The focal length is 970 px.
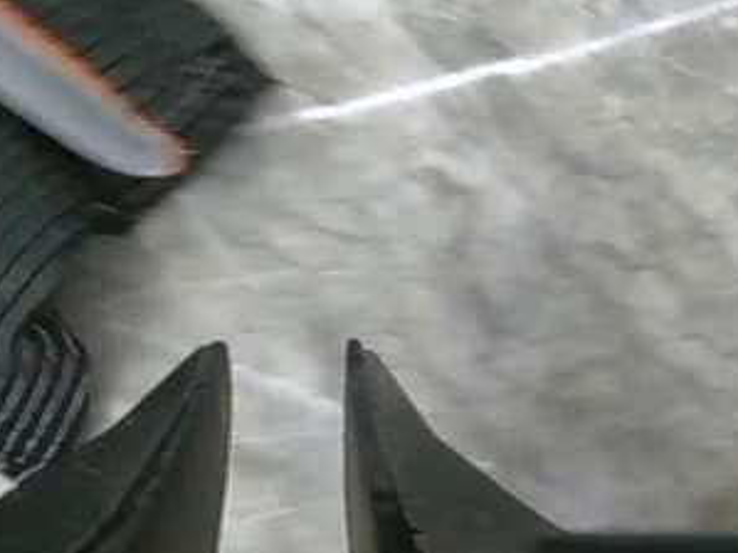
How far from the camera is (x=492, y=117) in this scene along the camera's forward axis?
0.22m

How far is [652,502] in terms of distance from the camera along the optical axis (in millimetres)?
243

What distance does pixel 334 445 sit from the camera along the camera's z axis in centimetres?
24.1

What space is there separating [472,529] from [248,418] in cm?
16.4

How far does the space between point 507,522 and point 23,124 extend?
0.16 metres

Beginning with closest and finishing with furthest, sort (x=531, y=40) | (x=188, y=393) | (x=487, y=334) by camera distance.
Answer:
(x=188, y=393)
(x=531, y=40)
(x=487, y=334)

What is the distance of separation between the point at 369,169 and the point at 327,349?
4.5 centimetres

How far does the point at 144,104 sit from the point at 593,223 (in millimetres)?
104

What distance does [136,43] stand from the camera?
206 millimetres

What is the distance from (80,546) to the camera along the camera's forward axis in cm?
7.5

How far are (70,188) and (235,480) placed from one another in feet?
0.28

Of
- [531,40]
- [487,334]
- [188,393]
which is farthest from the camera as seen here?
[487,334]

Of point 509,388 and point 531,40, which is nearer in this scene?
point 531,40

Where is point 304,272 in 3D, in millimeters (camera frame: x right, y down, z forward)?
(-15, -1, 228)

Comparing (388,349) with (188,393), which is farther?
(388,349)

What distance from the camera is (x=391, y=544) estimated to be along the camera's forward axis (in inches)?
3.10

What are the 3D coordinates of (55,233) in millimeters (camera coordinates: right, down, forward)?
(-70, -10, 214)

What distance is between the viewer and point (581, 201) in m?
0.22

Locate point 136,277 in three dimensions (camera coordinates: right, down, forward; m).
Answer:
(-0.055, 0.000, 0.229)

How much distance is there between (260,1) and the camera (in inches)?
8.27

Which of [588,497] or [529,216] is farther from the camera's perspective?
[588,497]

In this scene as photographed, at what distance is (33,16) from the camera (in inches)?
7.84

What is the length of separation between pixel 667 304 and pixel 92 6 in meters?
0.14
